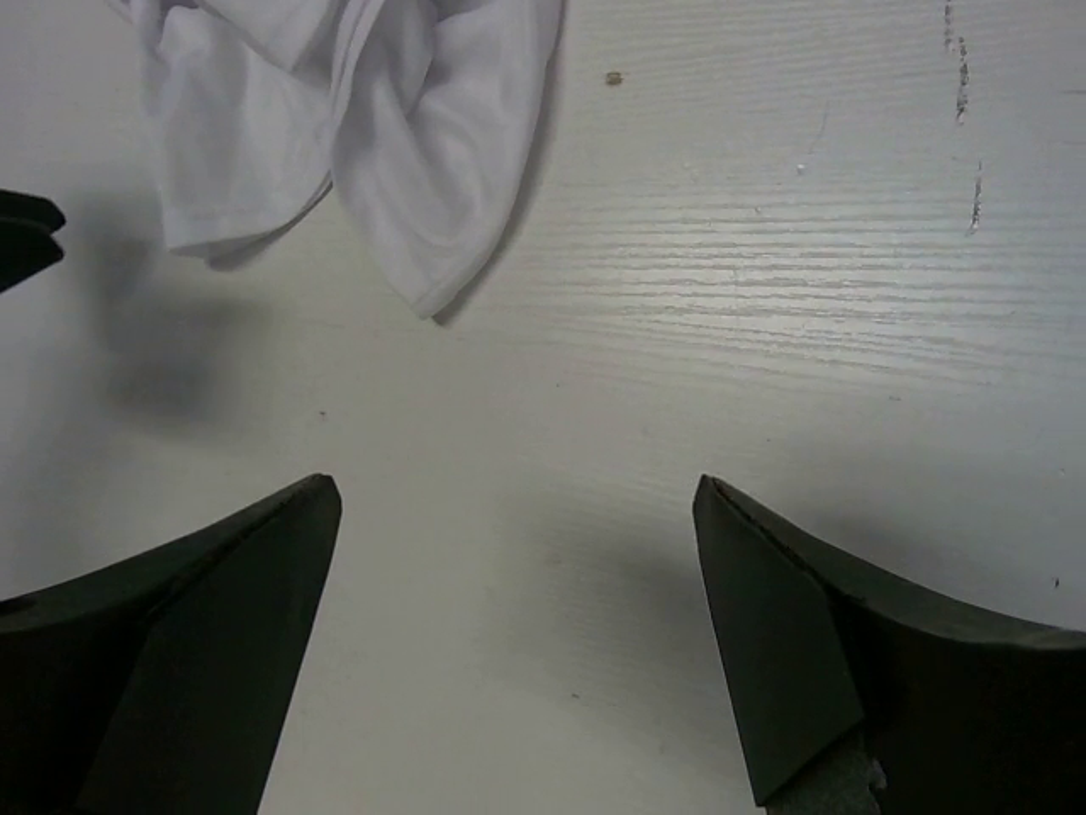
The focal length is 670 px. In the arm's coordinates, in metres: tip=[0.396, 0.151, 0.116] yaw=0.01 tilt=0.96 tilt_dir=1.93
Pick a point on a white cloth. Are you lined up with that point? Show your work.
White cloth: pixel (401, 102)
Spot straight below the gripper: (647, 462)
Error right in the picture ≈ -0.095 m
Error up in the picture ≈ 0.138 m
Picture right, in the arm's axes = (cos(yaw), sin(yaw)) = (cos(0.01), sin(0.01)) = (1.000, 0.010)
Picture up, in the arm's axes = (-sin(yaw), cos(yaw)) = (-0.010, 1.000)
Move = error right × picture right + error up × picture up = -0.095 × (1.000, 0.010) + 0.138 × (-0.010, 1.000) = (-0.096, 0.137) m
New position = tip + move = (0.396, 0.151) + (-0.096, 0.137) = (0.300, 0.288) m
Length of the move = √((-0.096)² + 0.137²) = 0.167 m
Lined up (within 0.02 m)? 0.167 ≥ 0.02, so no
